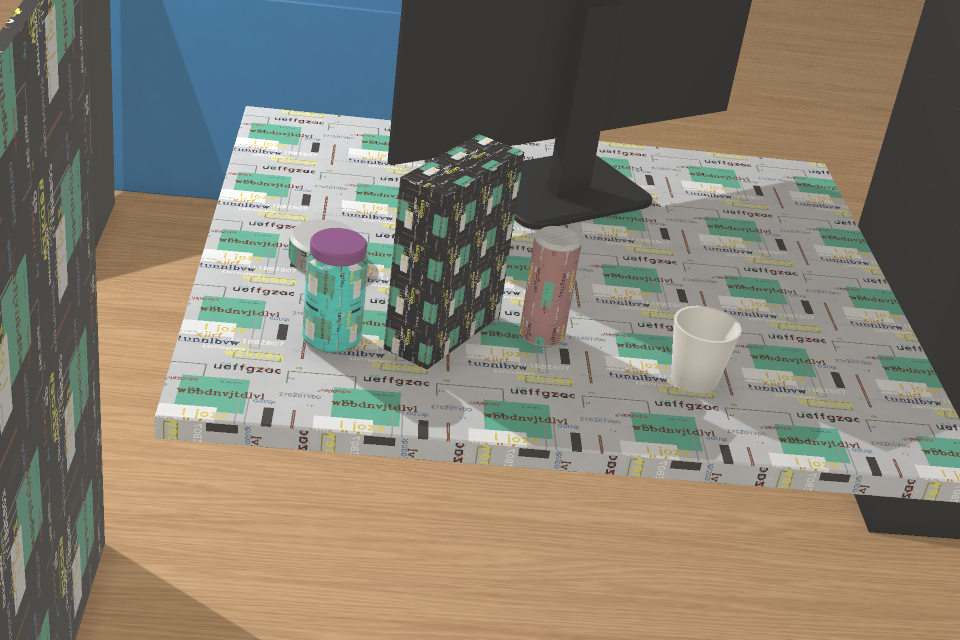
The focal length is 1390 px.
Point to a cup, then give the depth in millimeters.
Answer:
(702, 347), 1509 millimeters

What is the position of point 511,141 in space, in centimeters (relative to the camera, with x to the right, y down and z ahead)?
(4.2, -23.5, 183.4)

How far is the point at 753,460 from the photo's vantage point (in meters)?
1.457

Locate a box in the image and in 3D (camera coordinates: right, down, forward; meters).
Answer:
(451,249), at (-0.030, -0.074, 1.465)

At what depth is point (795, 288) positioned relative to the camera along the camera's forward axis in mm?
1781

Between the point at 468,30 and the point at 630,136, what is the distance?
104.78 inches

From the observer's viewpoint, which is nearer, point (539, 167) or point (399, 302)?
point (399, 302)

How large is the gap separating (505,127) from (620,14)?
20.6 cm

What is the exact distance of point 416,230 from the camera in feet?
4.771

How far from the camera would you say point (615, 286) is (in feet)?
5.679

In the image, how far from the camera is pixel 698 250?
183.7cm

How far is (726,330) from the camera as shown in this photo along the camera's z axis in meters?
1.558

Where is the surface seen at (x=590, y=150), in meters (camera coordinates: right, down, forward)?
(0.150, -0.230, 1.883)

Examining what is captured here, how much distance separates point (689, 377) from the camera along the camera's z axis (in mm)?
1540

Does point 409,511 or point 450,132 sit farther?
point 409,511

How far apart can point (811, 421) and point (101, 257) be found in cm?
222.8

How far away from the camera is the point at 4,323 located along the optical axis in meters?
1.675

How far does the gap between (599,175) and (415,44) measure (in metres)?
0.408

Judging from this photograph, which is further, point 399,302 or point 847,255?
point 847,255
